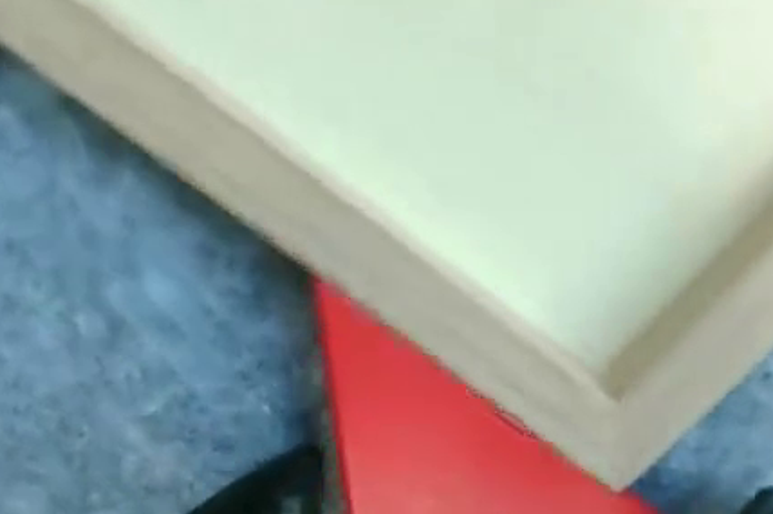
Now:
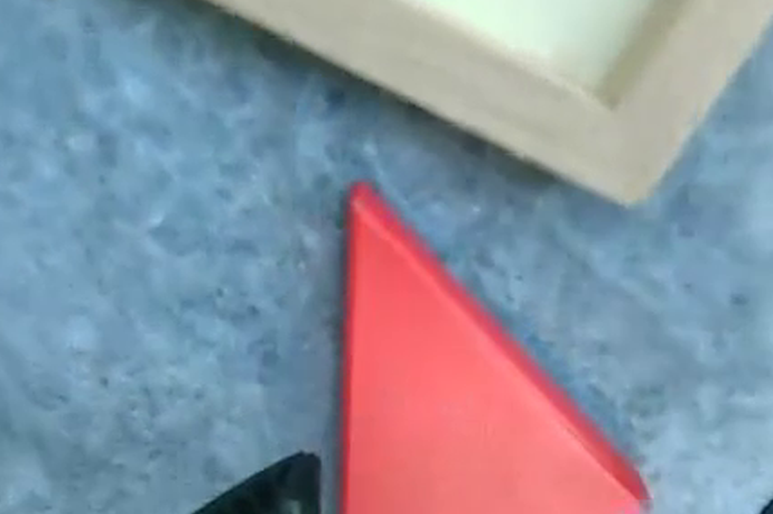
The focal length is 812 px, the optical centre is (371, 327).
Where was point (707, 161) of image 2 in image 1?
[684, 450]
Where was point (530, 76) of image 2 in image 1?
[549, 359]
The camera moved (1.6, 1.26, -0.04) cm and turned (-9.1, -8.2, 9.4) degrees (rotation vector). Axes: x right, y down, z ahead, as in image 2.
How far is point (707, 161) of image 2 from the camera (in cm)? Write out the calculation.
Match in image 1: (684, 450)
Lens distortion: small
With the camera's turn undone = (684, 450) rotated by (9.1, 8.2, -9.4) degrees = (830, 259)
Disparity in x = 830 - 707 = 123 px
Pixels from centre = 830 - 371 = 459 px
Depth = (focal length * move right - pixels from centre * move ahead) / disparity = (812 * 1.6 - 459 * (-0.04)) / 123 = (1299.2 - (-18.36)) / 123 = 1317.56 / 123 = 10.7 cm
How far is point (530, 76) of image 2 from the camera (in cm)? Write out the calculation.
Match in image 1: (549, 359)
Lens distortion: small
With the camera's turn undone = (549, 359) rotated by (9.1, 8.2, -9.4) degrees = (670, 187)
Disparity in x = 670 - 530 = 140 px
Pixels from centre = 670 - 371 = 299 px
Depth = (focal length * move right - pixels from centre * move ahead) / disparity = (812 * 1.6 - 299 * (-0.04)) / 140 = (1299.2 - (-11.96)) / 140 = 1311.16 / 140 = 9.4 cm
